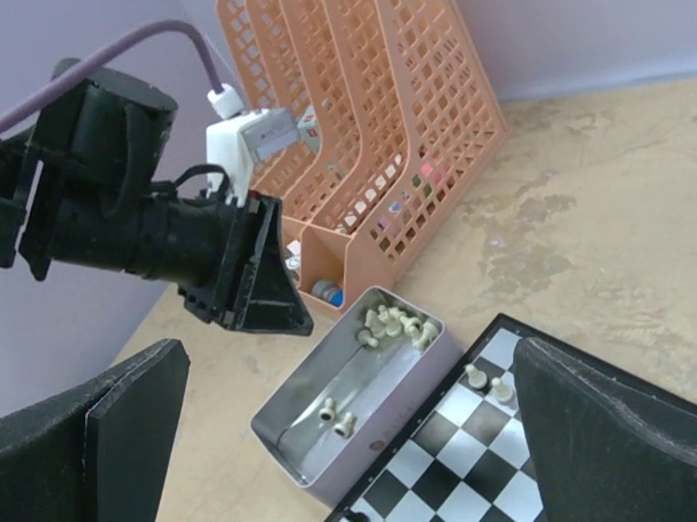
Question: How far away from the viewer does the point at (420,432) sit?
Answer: 19.3 inches

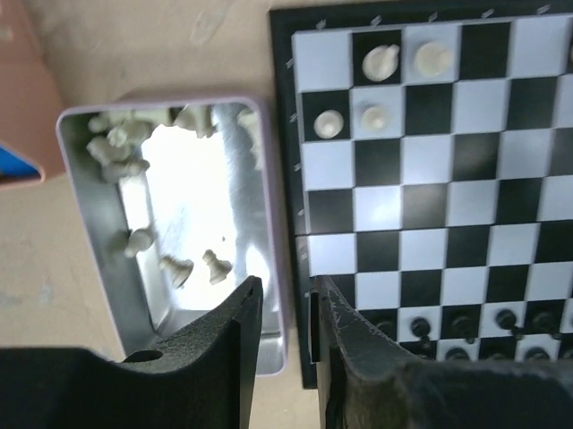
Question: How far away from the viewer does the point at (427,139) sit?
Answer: 9.4 inches

